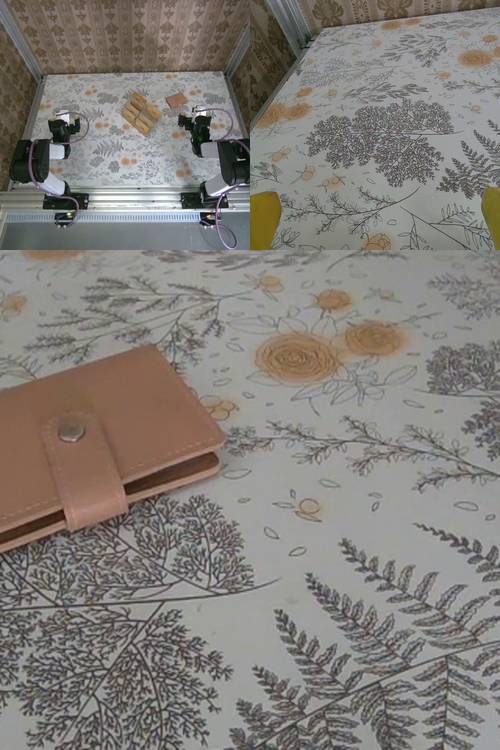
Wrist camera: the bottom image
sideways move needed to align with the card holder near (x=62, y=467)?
With respect to the gripper tips, the lateral displacement of the card holder near (x=62, y=467) is 2 inches left.

